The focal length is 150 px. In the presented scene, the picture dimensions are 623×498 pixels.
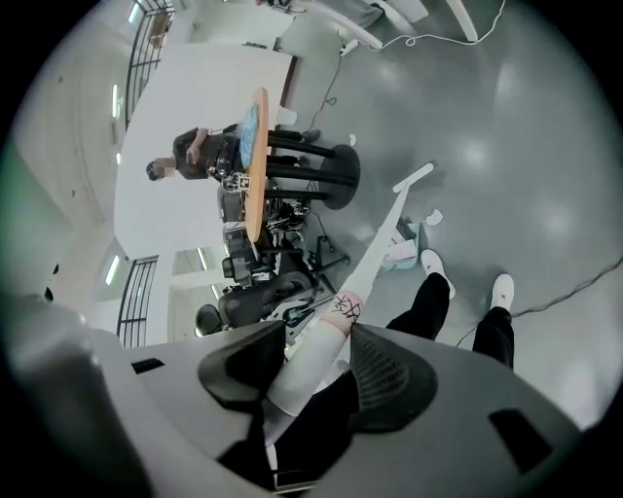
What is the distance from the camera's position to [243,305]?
2.745 ft

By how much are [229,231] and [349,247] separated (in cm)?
246.2

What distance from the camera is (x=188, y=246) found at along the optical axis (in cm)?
279.2

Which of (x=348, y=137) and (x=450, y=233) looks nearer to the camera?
(x=450, y=233)

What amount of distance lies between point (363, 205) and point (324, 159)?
692 millimetres

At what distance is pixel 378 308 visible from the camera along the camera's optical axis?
1.053m

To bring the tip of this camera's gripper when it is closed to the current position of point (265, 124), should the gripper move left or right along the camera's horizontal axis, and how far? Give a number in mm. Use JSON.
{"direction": "left", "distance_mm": 193}

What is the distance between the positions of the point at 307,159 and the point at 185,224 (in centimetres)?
280.8

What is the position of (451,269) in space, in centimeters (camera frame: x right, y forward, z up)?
(70.1, 59.3, -10.1)

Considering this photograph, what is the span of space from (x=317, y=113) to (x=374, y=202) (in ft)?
4.257

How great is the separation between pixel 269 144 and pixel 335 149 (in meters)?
0.593

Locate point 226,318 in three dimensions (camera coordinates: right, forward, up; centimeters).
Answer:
(-53.0, 75.4, -40.8)

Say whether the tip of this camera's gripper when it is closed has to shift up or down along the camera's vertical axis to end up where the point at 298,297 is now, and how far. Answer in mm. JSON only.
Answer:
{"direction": "down", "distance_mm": 299}

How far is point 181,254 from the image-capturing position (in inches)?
155.90

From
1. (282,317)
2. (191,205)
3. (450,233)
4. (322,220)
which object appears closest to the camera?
(282,317)

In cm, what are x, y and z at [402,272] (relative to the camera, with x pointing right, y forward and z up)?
(56.0, 85.5, -14.4)

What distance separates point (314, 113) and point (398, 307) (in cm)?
210.0

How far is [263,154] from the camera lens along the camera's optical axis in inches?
19.41

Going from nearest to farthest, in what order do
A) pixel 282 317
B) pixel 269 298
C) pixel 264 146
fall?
pixel 282 317, pixel 264 146, pixel 269 298

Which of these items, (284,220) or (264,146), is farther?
(284,220)

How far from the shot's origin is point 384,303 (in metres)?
0.996

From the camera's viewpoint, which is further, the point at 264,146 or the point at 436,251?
the point at 436,251

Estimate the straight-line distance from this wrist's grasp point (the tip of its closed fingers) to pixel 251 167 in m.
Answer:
0.796

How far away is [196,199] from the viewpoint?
2.290 meters

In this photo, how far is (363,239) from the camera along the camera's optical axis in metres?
1.103

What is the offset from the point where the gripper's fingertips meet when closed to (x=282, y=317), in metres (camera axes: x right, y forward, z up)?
(-0.084, 0.281, -0.137)

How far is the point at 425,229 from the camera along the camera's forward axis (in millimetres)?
692
